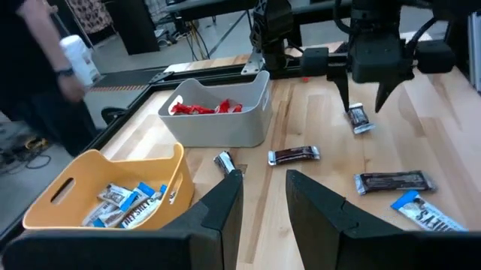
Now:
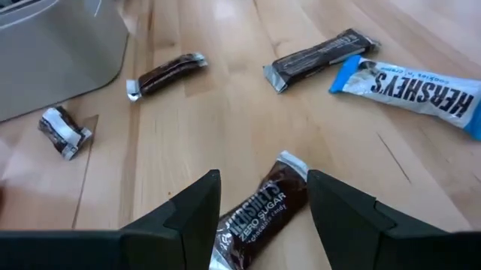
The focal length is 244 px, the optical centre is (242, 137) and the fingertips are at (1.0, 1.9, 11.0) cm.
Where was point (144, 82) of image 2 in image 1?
[280, 156]
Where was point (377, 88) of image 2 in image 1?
[419, 218]
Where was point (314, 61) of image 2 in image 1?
[387, 184]
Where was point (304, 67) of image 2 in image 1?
[379, 186]
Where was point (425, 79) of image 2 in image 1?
[450, 225]
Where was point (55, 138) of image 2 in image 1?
[225, 171]
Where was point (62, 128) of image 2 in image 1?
[229, 166]
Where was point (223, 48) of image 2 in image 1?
[332, 150]
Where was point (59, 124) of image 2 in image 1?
[228, 164]
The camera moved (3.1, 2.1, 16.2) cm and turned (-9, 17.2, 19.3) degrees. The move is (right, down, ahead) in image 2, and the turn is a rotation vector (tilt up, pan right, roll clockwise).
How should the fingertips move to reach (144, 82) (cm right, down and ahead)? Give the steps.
Match in image 1: (280, 156)
Lens distortion: small
Without the rotation = (280, 156) rotated by (9, -17.2, -19.3) degrees = (205, 117)
Shift in x = 205 - 144 = 61 px
Pixels from centre = 205 - 242 = -37 px
Depth = (focal length * move right - pixels from centre * move ahead) / shift = (244 * 3.1 - (-37) * 16.2) / 61 = (756.4 - (-599.4)) / 61 = 1355.8 / 61 = 22.2 cm
Right of the camera = (x - centre x) * depth / focal length = (144 - 242) * 22.2 / 244 = -8.9 cm
Down from the camera = (y - centre y) * depth / focal length = (82 - 137) * 22.2 / 244 = -5.0 cm
Offset = (right, down, depth) - fingertips = (-8.9, -5.0, 22.2) - (1.0, 1.9, 11.0) = (-9.9, -6.9, 11.2) cm
Between the fingers? no
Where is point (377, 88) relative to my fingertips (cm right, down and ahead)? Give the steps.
Match in image 1: (419, 218)
Lens distortion: small
Without the rotation = (419, 218) rotated by (9, -17.2, -19.3) degrees = (331, 128)
Shift in x = 331 - 377 = -46 px
Pixels from centre = 331 - 242 = 89 px
Depth = (focal length * move right - pixels from centre * move ahead) / shift = (244 * 3.1 - 89 * 16.2) / (-46) = (756.4 - 1441.8) / (-46) = -685.4 / (-46) = 14.9 cm
Right of the camera = (x - centre x) * depth / focal length = (377 - 242) * 14.9 / 244 = 8.2 cm
Down from the camera = (y - centre y) * depth / focal length = (88 - 137) * 14.9 / 244 = -3.0 cm
Offset = (right, down, depth) - fingertips = (8.2, -3.0, 14.9) - (1.0, 1.9, 11.0) = (7.2, -4.9, 3.9) cm
Between the fingers? no
